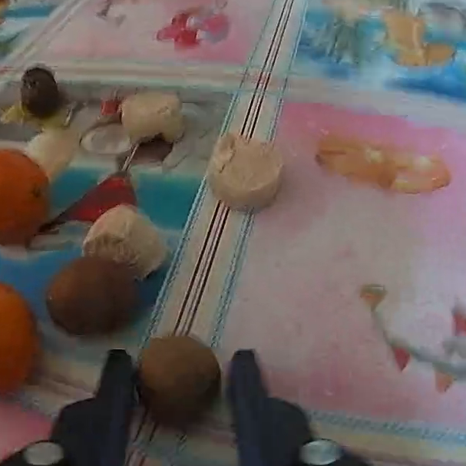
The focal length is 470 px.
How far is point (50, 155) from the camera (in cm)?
19.5
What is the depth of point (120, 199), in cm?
17.5
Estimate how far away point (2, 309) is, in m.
0.122
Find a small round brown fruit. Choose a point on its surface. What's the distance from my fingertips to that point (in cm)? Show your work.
Where the fingertips would meet: at (185, 371), depth ≈ 12.9 cm
Small round brown fruit: at (90, 295), depth ≈ 13.0 cm
Ahead = object depth - fingertip depth = 13.0 - 12.9 = 0.1 cm
Right of the fingertips ≈ -2.6 cm
Down from the fingertips ≈ -2.1 cm
Total distance = sqrt(ahead^2 + right^2 + down^2) = sqrt(0.1^2 + (-2.6)^2 + (-2.1)^2) = 3.3 cm
